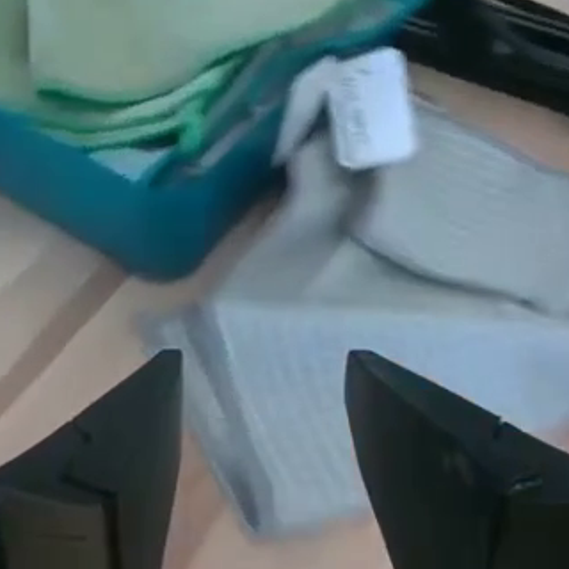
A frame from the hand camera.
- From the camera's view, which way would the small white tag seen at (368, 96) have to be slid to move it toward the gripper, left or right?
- Left.
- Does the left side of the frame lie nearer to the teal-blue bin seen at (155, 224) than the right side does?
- Yes.
